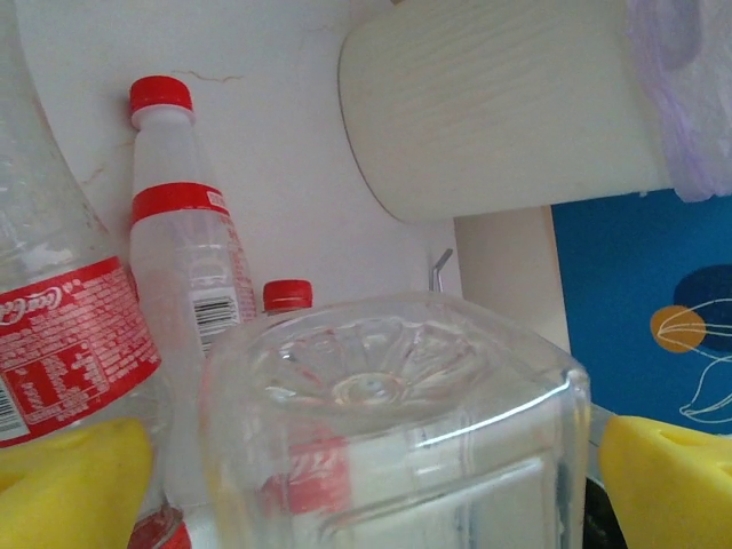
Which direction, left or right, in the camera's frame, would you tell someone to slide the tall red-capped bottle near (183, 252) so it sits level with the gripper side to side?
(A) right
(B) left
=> A
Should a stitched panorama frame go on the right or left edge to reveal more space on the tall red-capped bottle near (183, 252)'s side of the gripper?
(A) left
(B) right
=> A
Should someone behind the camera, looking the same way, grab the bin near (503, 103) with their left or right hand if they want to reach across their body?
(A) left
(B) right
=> A
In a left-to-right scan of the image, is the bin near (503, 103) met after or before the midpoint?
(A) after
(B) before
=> A
